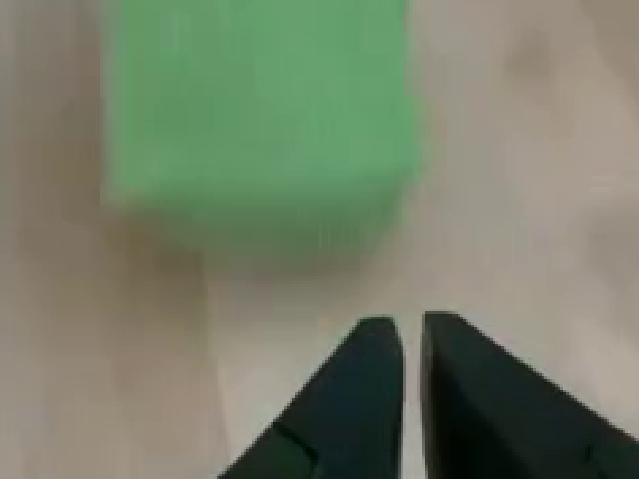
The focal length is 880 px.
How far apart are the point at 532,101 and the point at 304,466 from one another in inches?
8.80

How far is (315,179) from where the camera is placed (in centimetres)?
20.1

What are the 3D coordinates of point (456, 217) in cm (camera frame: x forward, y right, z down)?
(24.9, 3.9, -0.6)

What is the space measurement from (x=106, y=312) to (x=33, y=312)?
0.019m

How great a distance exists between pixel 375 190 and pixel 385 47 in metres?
0.033

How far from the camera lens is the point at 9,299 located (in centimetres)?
22.7

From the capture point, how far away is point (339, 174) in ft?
0.661

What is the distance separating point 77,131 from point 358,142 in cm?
9.7

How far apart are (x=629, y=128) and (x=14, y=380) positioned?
0.191 metres

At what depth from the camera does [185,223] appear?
21.5cm

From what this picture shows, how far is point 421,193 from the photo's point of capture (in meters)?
0.252

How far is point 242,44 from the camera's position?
194 millimetres

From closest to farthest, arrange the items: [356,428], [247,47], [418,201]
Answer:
[356,428] < [247,47] < [418,201]

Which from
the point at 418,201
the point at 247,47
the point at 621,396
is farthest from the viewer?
the point at 418,201

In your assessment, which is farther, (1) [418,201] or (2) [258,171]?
(1) [418,201]

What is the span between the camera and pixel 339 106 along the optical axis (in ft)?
0.652

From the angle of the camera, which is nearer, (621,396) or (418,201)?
(621,396)

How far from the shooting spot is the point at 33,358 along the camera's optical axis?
0.721ft

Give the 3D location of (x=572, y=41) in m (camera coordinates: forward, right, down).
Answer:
(0.285, 0.083, -0.065)

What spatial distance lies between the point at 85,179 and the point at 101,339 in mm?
50

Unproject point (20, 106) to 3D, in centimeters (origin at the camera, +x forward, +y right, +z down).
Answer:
(25.7, -8.9, -3.9)

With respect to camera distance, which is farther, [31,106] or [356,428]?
[31,106]

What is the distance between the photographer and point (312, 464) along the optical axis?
67 millimetres
